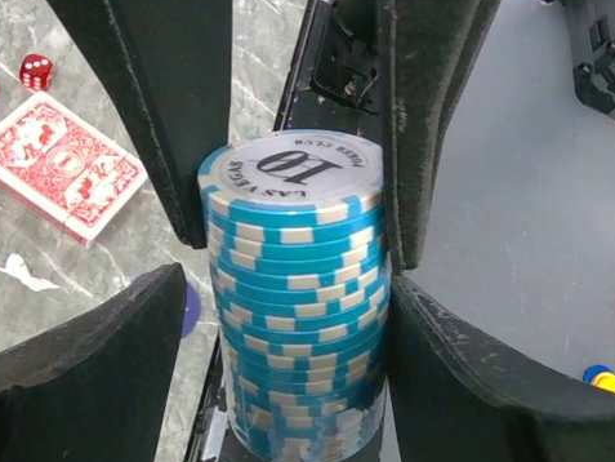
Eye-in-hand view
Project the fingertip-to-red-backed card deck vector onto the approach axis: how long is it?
Roughly 16.4 cm ahead of the tips.
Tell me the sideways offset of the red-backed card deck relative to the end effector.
Best guess: 15.7 cm left.
